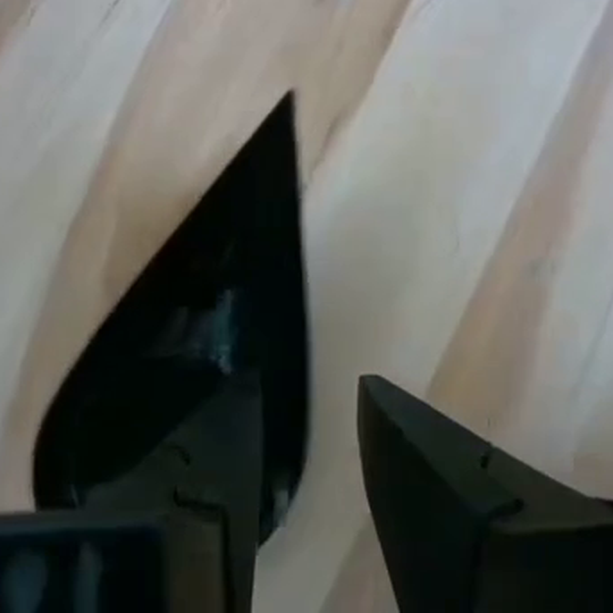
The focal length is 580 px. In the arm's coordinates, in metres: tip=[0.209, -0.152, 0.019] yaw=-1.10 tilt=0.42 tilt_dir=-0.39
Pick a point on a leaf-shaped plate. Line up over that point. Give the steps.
Leaf-shaped plate: at (197, 335)
Where the gripper would land: (295, 385)
Offset right in the picture ≈ -0.020 m
Offset up in the picture ≈ 0.011 m
Picture right, in the arm's axes = (cos(yaw), sin(yaw)) = (cos(-1.10), sin(-1.10)) = (0.454, -0.891)
Picture up, in the arm's axes = (-sin(yaw), cos(yaw)) = (0.891, 0.454)
Move = offset right × picture right + offset up × picture up = -0.020 × (0.454, -0.891) + 0.011 × (0.891, 0.454) = (0.001, 0.023) m
Goal = tip + move = (0.209, -0.152) + (0.001, 0.023) = (0.210, -0.129) m
Distance to move = √(0.001² + 0.023²) = 0.023 m
Lined up to begin with (within 0.02 m)? 0.023 ≥ 0.02, so no
